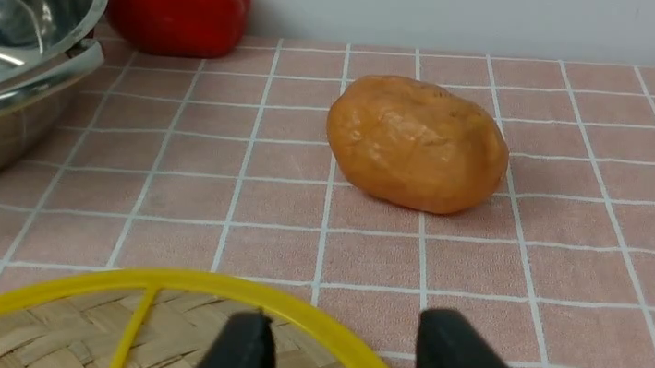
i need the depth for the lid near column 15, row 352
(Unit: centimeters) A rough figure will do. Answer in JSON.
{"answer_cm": 30}

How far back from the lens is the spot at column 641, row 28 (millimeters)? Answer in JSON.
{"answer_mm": 532}

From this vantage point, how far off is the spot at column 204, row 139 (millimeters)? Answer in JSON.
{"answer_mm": 445}

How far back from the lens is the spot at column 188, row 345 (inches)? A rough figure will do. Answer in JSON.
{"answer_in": 12}

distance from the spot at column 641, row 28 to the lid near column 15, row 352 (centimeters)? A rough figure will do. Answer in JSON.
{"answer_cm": 42}

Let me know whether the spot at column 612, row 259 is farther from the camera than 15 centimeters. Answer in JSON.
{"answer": true}

